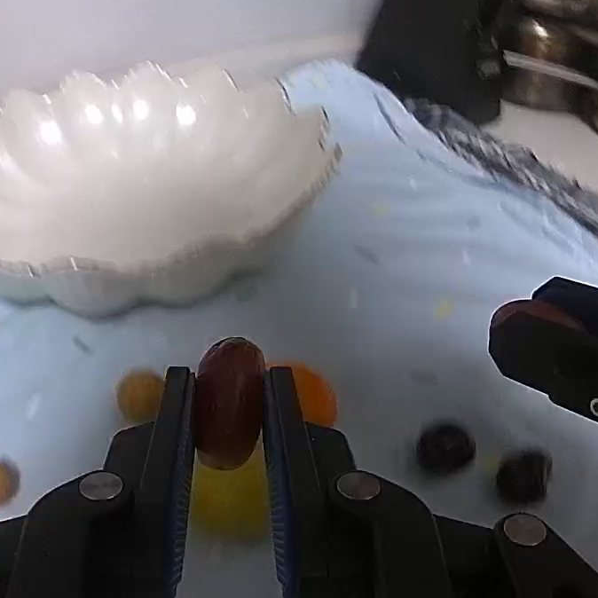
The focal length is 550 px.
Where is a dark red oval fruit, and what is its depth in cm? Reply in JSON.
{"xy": [226, 419], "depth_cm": 11.7}
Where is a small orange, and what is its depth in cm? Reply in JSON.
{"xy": [315, 395], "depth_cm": 23.5}
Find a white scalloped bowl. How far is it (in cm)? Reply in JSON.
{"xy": [98, 199], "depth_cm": 40.7}
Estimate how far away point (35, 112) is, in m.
0.433
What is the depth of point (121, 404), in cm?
25.1
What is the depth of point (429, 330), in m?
0.302
